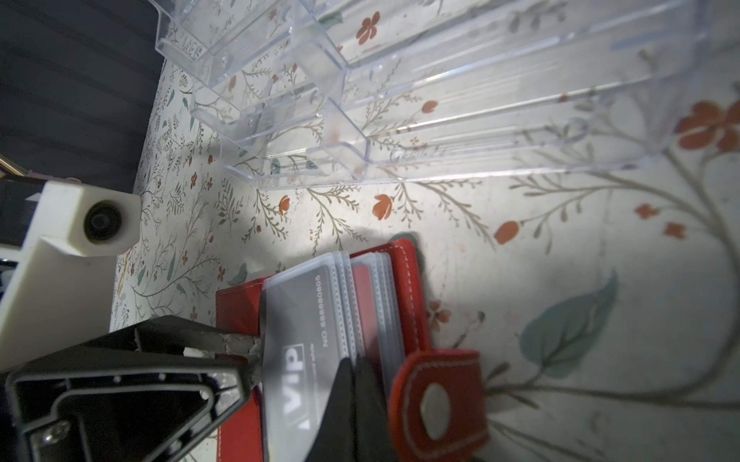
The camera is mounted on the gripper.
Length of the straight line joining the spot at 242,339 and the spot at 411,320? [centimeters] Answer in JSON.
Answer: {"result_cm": 8.6}
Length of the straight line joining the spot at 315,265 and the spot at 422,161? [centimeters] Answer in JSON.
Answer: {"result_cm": 6.1}
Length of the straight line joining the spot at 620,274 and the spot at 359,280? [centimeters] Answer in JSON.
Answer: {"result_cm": 7.6}
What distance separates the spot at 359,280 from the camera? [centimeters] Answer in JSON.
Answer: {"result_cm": 9.8}
